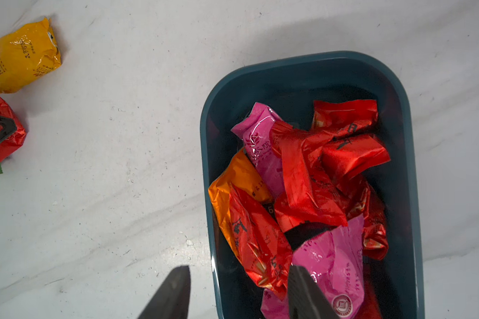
Prompt: What is the forward (approach-axis) distance from the jaw tips to the red tea bag near 265,253 in cm? Round it. Digits only.
Response: 7

Prompt: What is the forward (approach-axis) distance from the jaw tips to the orange packet near 24,55 in cm? Round it. Digits only.
Response: 25

Prompt: What is the forward (approach-axis) distance from the jaw tips to the pink tea bag near 253,128 in cm? Round it. Digits only.
Response: 15

Prompt: Estimate the vertical offset, in the gripper's frame, from the end-effector axis to the orange packet near 24,55. Report lengths in cm. Round it. Digits only. Use signs: + is up.
Response: +4

Prompt: In this picture, the orange packet near 24,55 is left of the gripper or right?
Response: left

